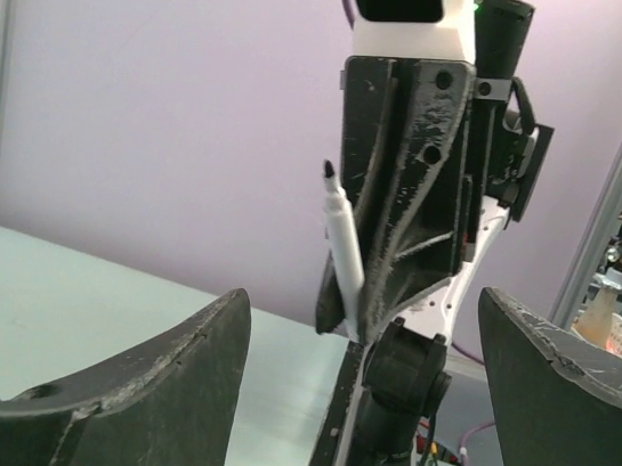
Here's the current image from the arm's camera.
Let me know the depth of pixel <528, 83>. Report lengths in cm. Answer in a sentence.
It's about 72.3 cm away.
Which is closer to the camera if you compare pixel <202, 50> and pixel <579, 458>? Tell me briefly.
Pixel <579, 458>, it seems.
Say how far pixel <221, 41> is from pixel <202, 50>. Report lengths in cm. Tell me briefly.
About 3.6 cm.
